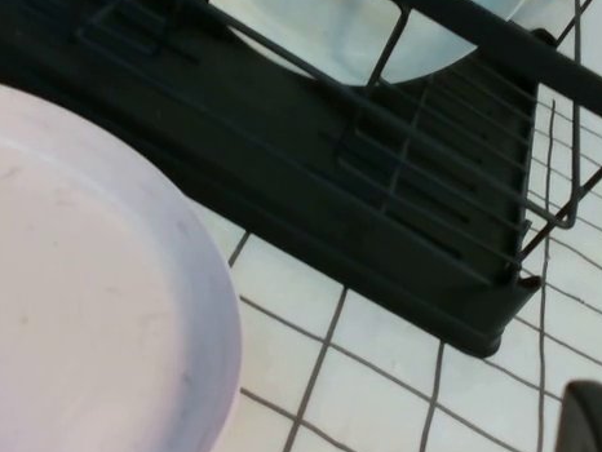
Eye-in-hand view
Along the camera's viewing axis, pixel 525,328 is 0.34 m out.
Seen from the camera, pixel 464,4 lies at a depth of 0.25 m.
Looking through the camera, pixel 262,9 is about 0.38 m away.
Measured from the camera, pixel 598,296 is 0.39 m away.
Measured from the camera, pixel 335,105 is 0.37 m away.
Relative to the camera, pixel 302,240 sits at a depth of 0.31 m.
